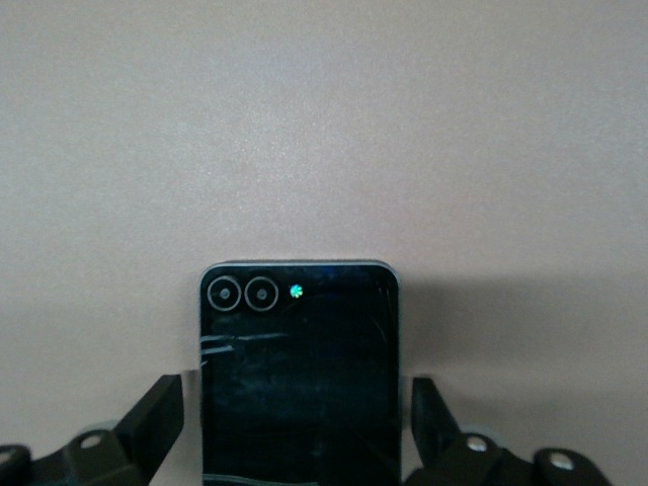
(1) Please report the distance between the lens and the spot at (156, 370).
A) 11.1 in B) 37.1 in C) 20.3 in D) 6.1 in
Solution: D
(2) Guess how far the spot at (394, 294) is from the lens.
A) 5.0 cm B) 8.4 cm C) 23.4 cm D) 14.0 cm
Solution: D
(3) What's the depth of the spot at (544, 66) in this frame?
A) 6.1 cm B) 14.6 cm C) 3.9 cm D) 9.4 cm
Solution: B
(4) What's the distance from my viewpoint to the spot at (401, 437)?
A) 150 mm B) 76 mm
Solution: A
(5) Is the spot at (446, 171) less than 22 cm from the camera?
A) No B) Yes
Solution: B
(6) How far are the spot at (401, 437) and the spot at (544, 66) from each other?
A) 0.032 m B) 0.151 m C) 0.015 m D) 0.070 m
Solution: B
